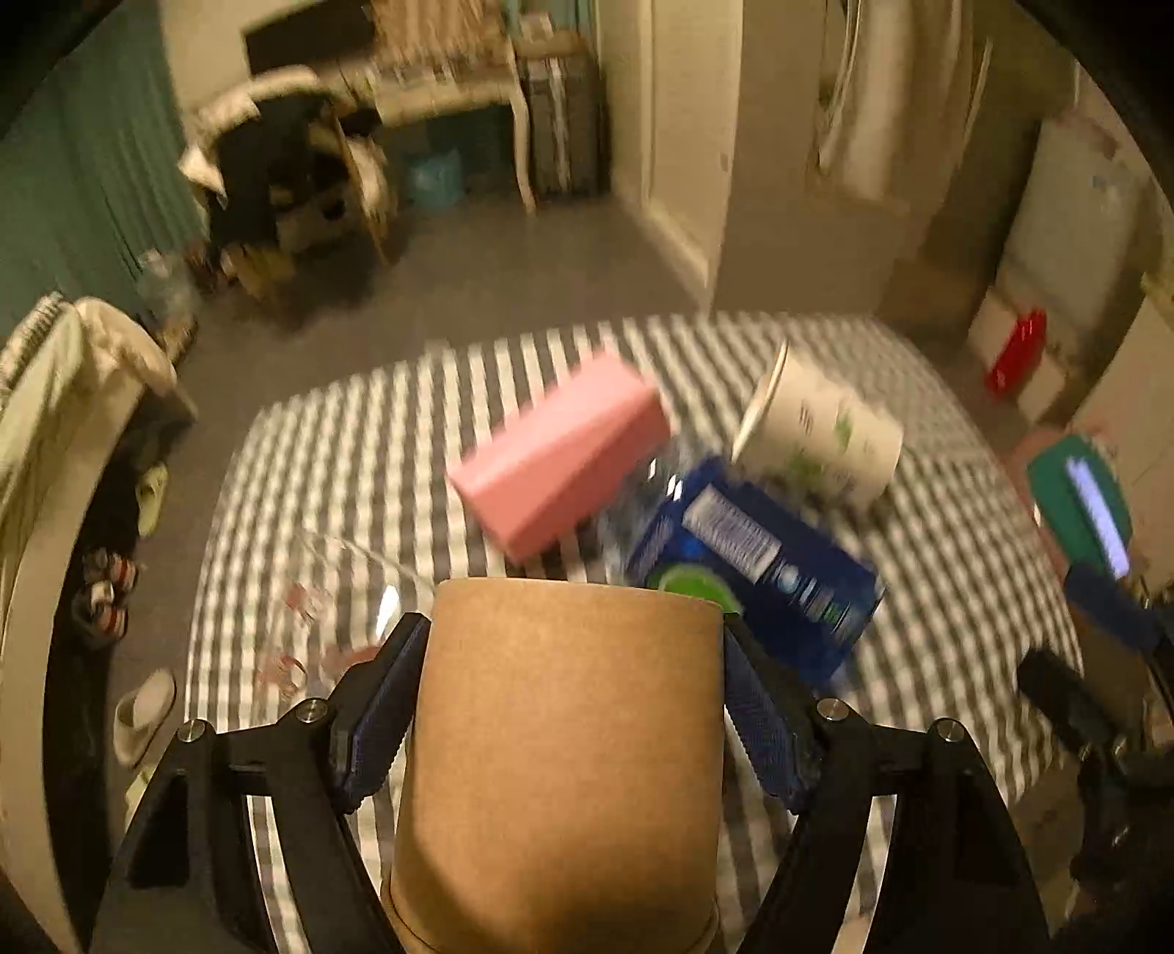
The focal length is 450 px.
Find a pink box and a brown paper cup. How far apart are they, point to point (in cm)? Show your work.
Pink box: pixel (556, 461), depth ≈ 18.9 cm
Brown paper cup: pixel (560, 806), depth ≈ 7.0 cm
Gap in the image plane ≈ 7.3 cm
Depth gap = 18.9 - 7.0 = 11.9 cm
Total distance = √(gap in the image plane² + depth gap²) = √(7.3² + 11.9²) = 14.0 cm
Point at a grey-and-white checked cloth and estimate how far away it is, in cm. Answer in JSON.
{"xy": [352, 459], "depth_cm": 26.3}
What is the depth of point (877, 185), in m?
0.676
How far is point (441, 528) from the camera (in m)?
0.231
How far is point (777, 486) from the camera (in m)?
0.232
